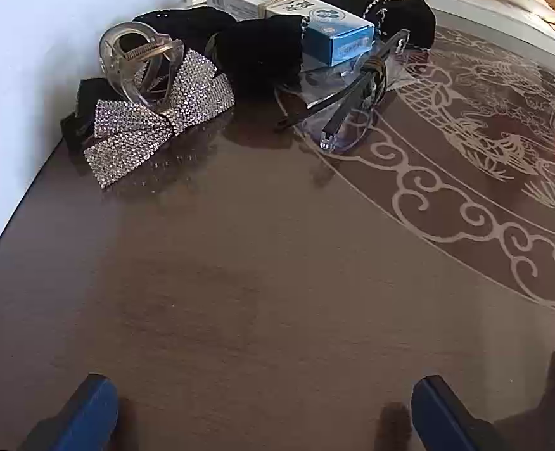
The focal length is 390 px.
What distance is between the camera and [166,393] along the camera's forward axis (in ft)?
0.378

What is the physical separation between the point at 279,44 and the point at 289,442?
19.2 cm

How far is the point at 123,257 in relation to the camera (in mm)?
148

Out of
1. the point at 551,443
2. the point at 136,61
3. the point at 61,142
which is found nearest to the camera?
the point at 551,443

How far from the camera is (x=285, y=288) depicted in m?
0.144

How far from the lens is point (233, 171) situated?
182 mm

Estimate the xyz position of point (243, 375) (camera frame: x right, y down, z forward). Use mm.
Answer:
(-11, 49, 121)

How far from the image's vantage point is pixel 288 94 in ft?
0.746

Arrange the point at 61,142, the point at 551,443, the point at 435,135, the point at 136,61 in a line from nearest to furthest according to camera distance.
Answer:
the point at 551,443, the point at 136,61, the point at 61,142, the point at 435,135

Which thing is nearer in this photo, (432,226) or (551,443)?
(551,443)

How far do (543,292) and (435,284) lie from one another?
2.41 inches

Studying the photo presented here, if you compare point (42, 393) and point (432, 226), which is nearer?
point (42, 393)

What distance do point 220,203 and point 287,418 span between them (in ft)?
0.310

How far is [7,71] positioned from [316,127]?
0.520 ft

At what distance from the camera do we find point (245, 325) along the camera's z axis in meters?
0.133

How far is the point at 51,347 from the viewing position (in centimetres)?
12.1

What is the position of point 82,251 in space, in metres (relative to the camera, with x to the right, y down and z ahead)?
(-0.081, 0.009, 0.148)

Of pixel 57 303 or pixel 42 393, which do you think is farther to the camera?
pixel 57 303

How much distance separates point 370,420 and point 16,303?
0.142 metres

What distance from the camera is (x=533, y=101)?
0.274 m

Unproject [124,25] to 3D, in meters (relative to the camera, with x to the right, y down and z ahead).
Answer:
(-0.074, -0.102, 0.166)

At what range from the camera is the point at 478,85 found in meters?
0.271

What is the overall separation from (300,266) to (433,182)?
0.089 metres
